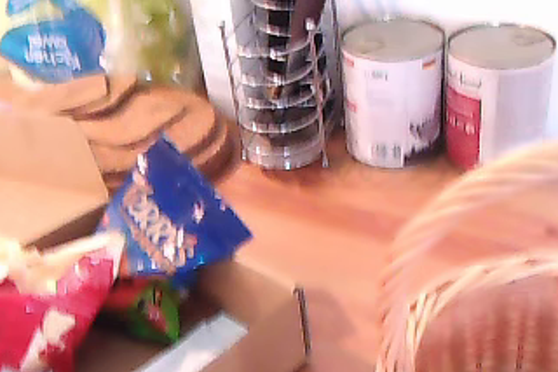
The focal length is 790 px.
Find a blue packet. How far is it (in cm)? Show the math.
Location: (175, 220)
Edge pixels: (120, 264), (210, 183)
Size in the image = sqrt((210 - 120)^2 + (264 - 183)^2) = 121 px
Physical size ≈ 8.2 cm
Distance = focal length * physical size / size in the image = 790 * 8.2 / 121 = 53.5 cm
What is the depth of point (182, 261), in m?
0.534
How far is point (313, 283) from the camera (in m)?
0.633
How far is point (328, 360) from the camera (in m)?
0.563
